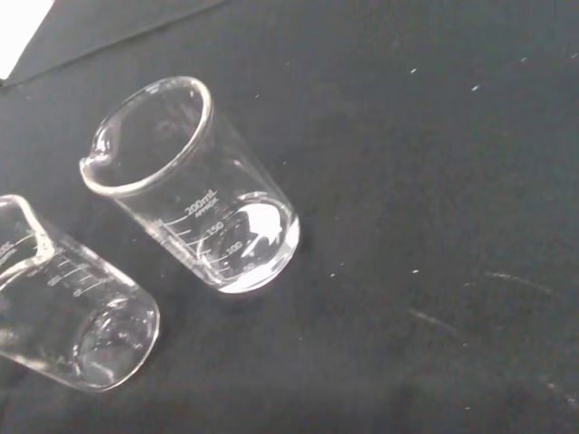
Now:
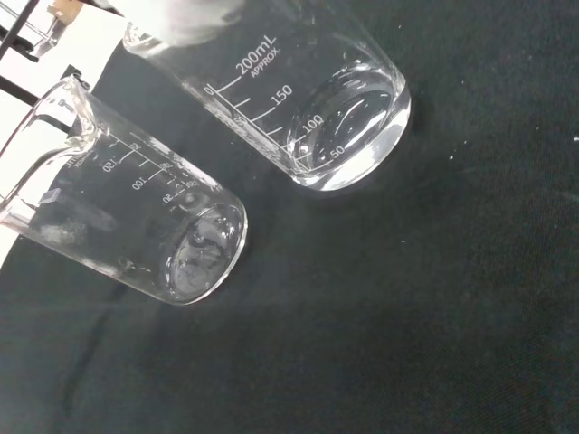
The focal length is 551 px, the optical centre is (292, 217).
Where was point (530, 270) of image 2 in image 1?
[391, 364]
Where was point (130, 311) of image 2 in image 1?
[34, 398]
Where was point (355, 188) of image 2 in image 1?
[258, 293]
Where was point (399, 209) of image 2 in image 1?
[295, 313]
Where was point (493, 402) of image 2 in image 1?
out of view
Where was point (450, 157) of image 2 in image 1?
[332, 275]
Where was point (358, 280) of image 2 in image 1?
[266, 370]
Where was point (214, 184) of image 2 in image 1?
[132, 284]
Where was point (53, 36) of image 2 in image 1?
out of view
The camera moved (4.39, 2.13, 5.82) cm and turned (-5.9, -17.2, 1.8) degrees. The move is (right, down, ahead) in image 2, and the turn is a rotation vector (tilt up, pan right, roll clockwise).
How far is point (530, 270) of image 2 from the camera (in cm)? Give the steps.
Match in image 1: (391, 364)
Lens distortion: small
Corrected for the turn = (391, 364) rotated by (5.9, 17.2, -1.8) degrees = (577, 311)
Disparity in x = 577 - 530 = 47 px
Pixels from centre = 577 - 292 = 285 px
Depth = (focal length * move right - pixels from centre * move ahead) / disparity = (551 * 4.39 - 285 * 5.82) / 47 = (2418.89 - 1658.7) / 47 = 760.19 / 47 = 16.2 cm
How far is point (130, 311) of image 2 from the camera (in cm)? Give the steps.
Match in image 1: (34, 398)
Lens distortion: small
Corrected for the turn = (34, 398) rotated by (5.9, 17.2, -1.8) degrees = (224, 329)
Disparity in x = 224 - 130 = 94 px
Pixels from centre = 224 - 292 = -68 px
Depth = (focal length * move right - pixels from centre * move ahead) / disparity = (551 * 4.39 - (-68) * 5.82) / 94 = (2418.89 - (-395.76)) / 94 = 2814.65 / 94 = 29.9 cm
